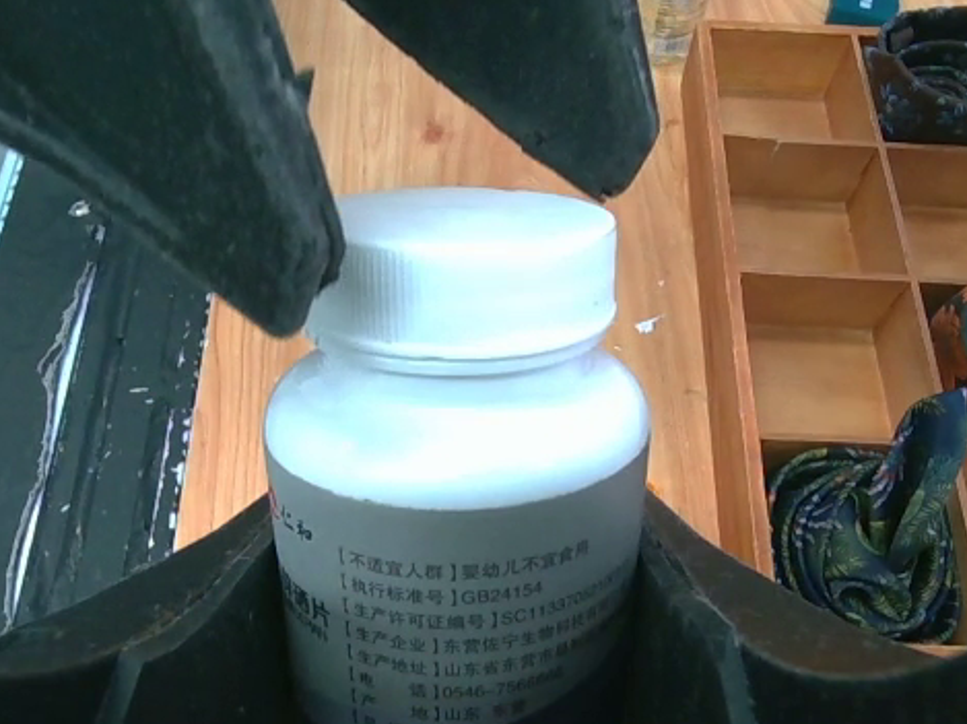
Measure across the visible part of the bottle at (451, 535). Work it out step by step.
Real span ≈ 4.5 cm
Opposite edges: (275, 535), (640, 535)
Span in pixels = 640 - 275 = 365 px
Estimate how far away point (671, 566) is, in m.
0.099
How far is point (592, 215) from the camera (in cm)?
9.5
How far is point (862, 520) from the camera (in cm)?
30.4
